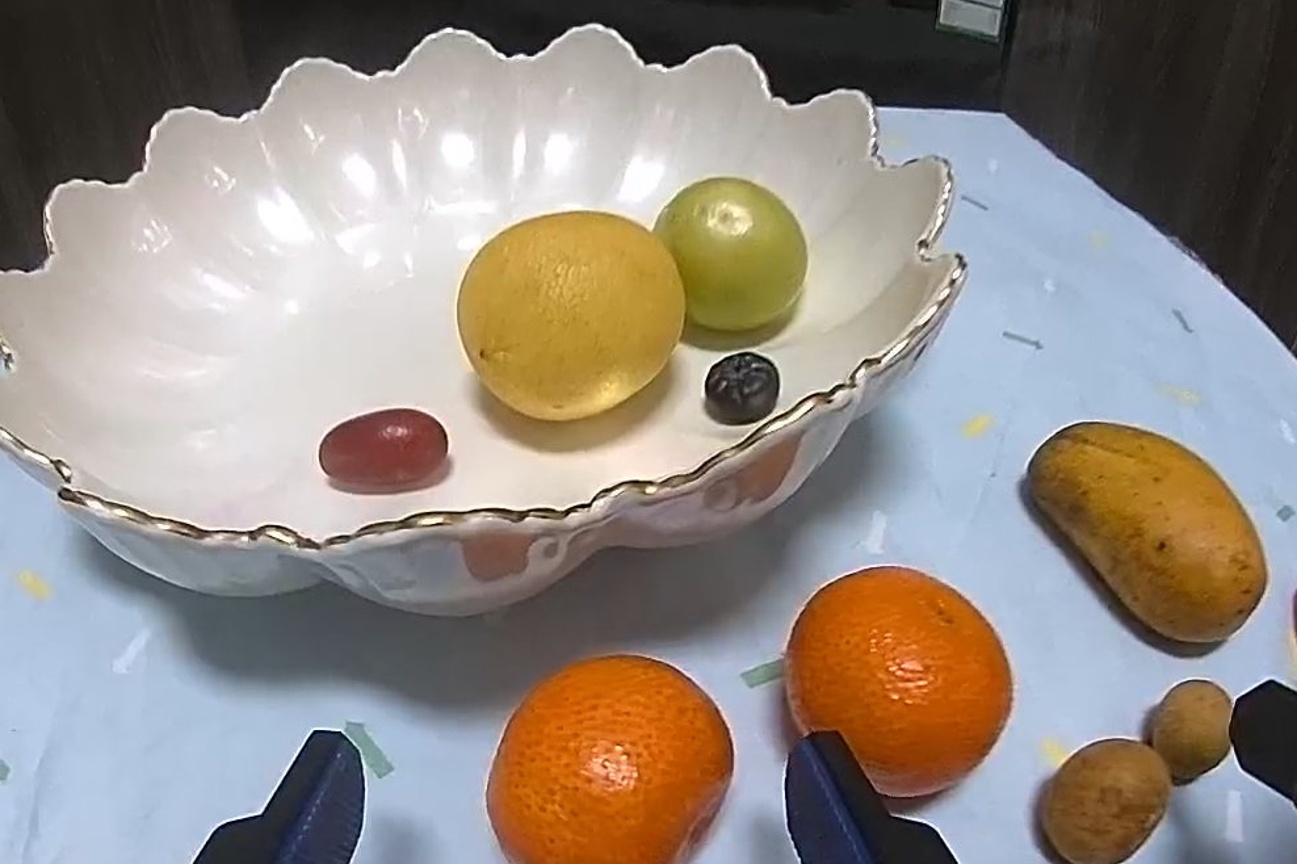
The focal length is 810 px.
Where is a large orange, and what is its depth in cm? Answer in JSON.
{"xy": [608, 772], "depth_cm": 12.0}
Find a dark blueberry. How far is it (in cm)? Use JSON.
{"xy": [739, 381], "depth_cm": 20.7}
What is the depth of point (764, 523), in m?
0.201
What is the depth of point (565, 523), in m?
0.124
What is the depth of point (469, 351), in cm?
19.6
